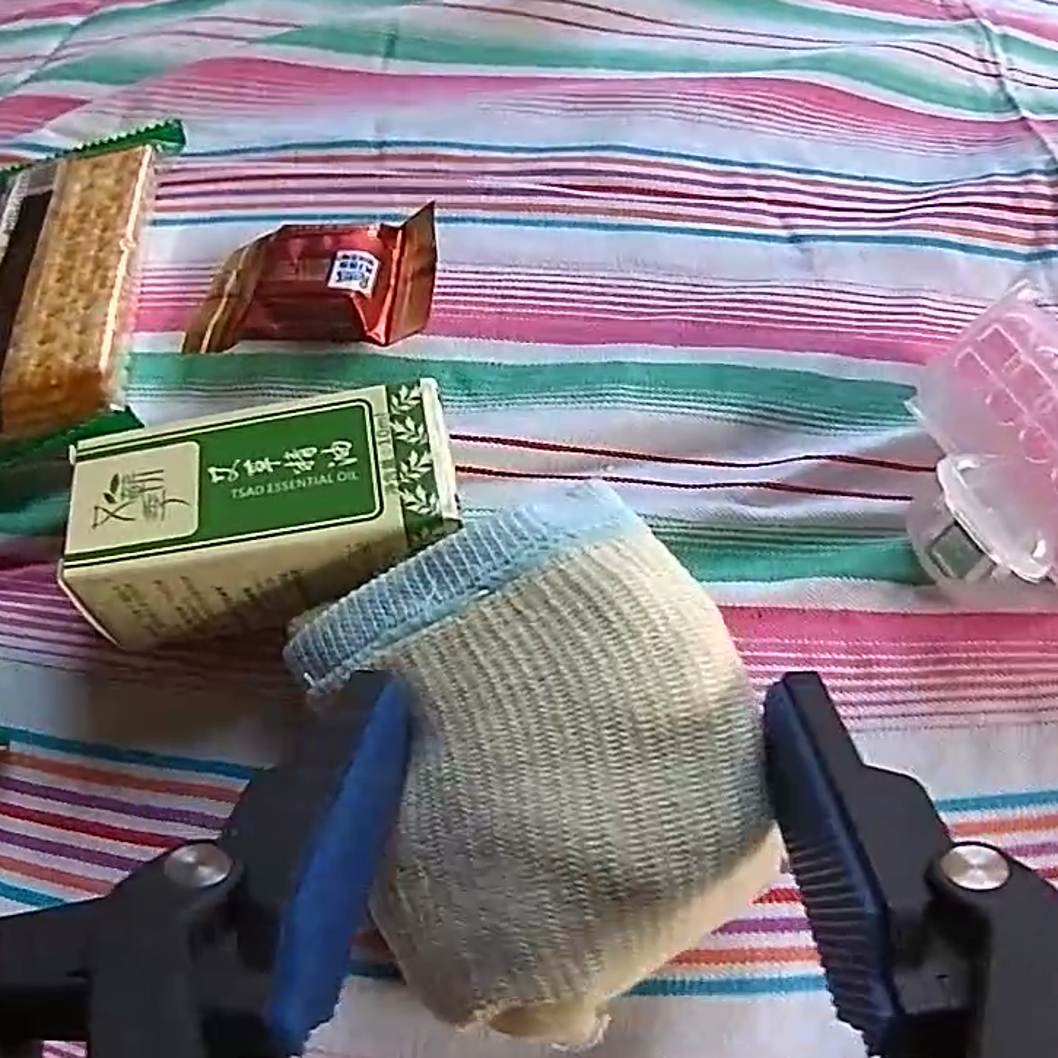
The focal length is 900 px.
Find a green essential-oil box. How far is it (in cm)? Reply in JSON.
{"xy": [231, 523], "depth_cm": 14.1}
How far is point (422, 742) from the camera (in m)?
0.116
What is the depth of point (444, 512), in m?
0.144
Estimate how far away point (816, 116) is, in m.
0.255
